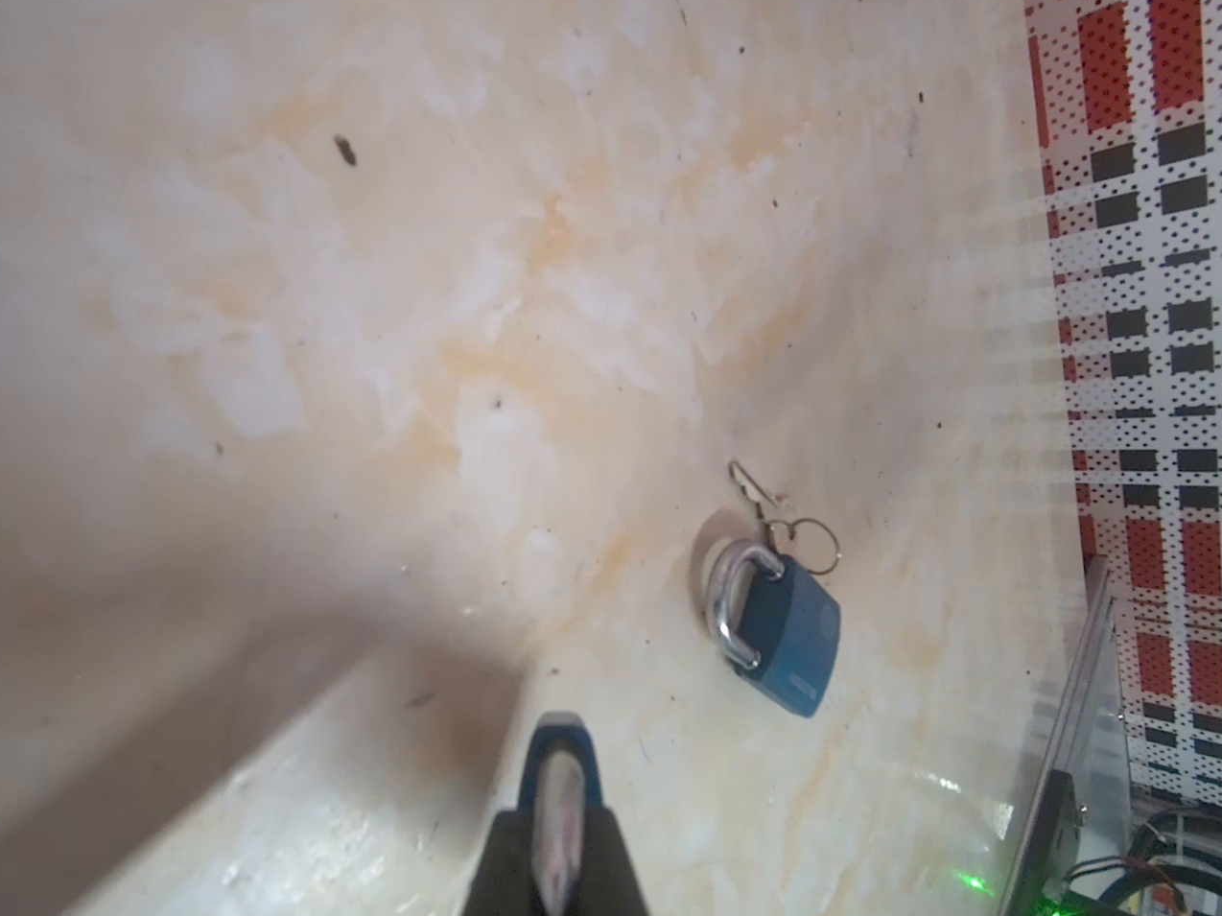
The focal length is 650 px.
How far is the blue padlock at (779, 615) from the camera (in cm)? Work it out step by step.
True size ≈ 3.7 cm
Edge pixels: (737, 673), (811, 573)
Size in the image = √((811 − 737)² + (673 − 573)²) = 124 px
Depth = focal length × true size / size in the image = 650 × 3.7 / 124 = 19.4 cm
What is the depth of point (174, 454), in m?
0.097
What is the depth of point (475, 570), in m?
0.132
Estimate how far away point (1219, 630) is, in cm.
53.7
